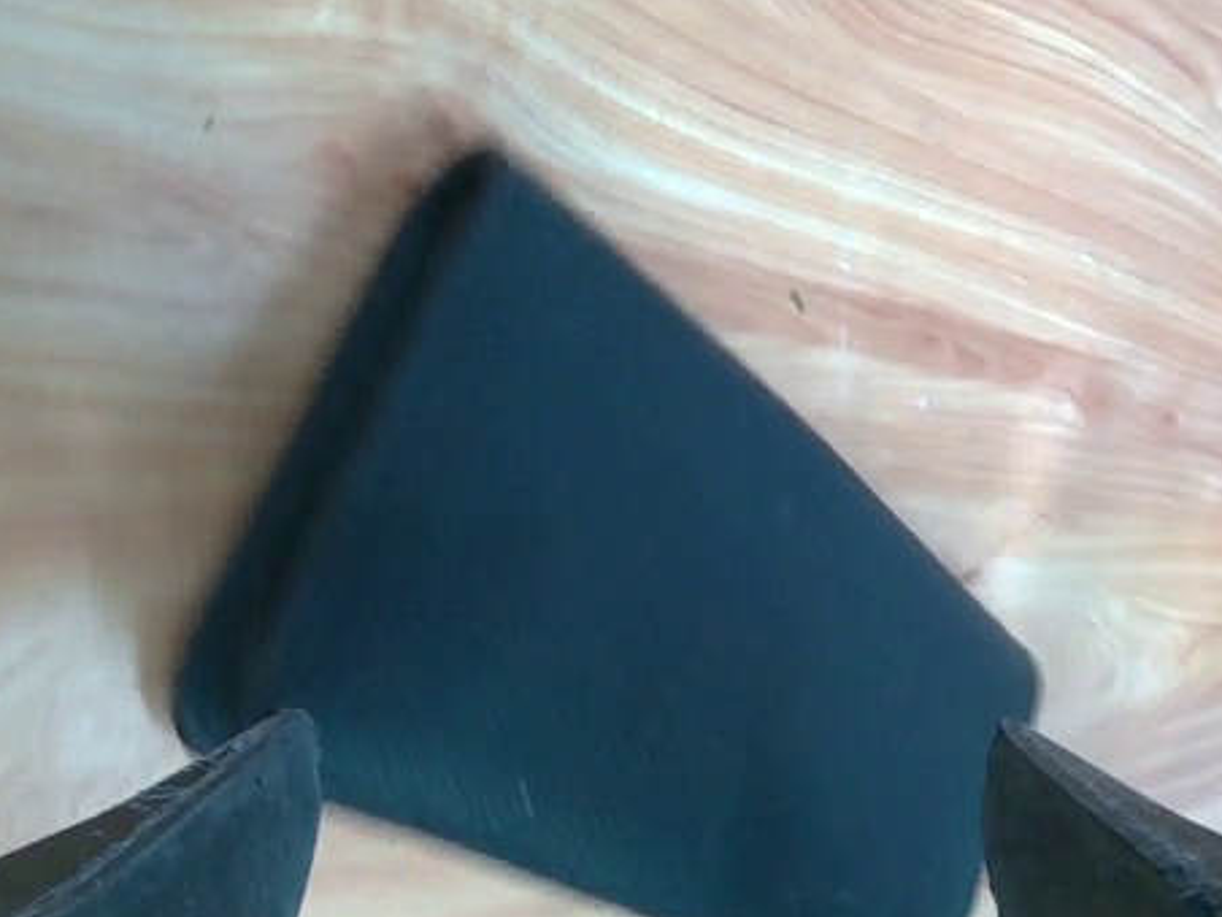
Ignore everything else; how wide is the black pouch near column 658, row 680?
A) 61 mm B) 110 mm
B
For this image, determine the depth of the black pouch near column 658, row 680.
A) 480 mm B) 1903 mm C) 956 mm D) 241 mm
D
